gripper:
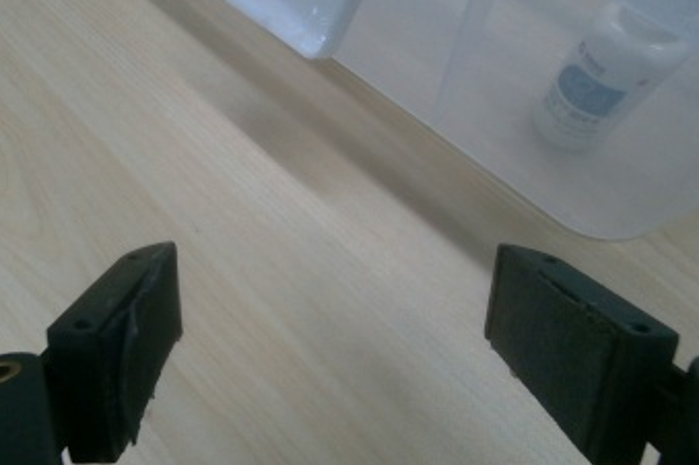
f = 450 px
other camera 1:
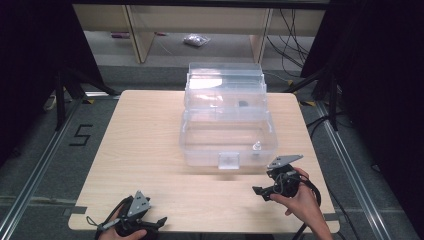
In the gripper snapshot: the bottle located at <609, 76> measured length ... 5.6 centimeters.
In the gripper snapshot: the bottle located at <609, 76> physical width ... 2.7 centimeters.
